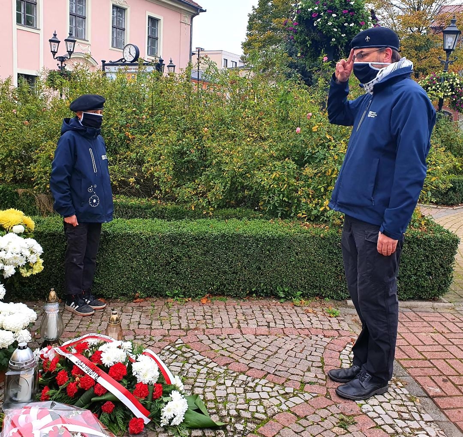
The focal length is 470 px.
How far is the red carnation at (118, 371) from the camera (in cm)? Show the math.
Edges: (118, 362), (118, 381)
True size ≈ 11.8 cm
Size in pixels = 381 − 362 = 19 px
Depth = focal length × true size ÷ size in pixels = 470 × 11.8 ÷ 19 = 291.9 cm
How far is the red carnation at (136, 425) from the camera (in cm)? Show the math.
Edges: (136, 417), (136, 434)
True size ≈ 10.1 cm
Size in pixels = 434 − 417 = 17 px
Depth = focal length × true size ÷ size in pixels = 470 × 10.1 ÷ 17 = 279.2 cm
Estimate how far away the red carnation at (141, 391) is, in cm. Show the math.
Edges: (140, 382), (140, 399)
True size ≈ 10.6 cm
Size in pixels = 399 − 382 = 17 px
Depth = focal length × true size ÷ size in pixels = 470 × 10.6 ÷ 17 = 293.1 cm
